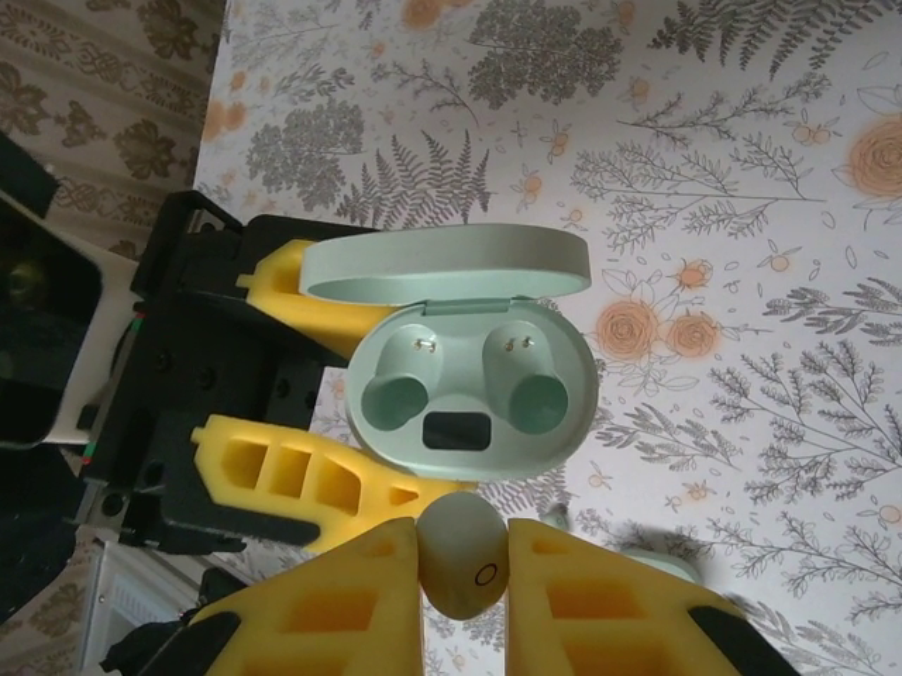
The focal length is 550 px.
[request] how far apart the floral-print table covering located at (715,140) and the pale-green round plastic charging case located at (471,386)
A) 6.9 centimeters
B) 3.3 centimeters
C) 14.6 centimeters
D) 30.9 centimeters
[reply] D)
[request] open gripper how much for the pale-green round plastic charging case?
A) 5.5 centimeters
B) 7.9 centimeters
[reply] A)
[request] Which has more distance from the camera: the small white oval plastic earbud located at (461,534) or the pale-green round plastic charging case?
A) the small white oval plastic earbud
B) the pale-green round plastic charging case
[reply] B)
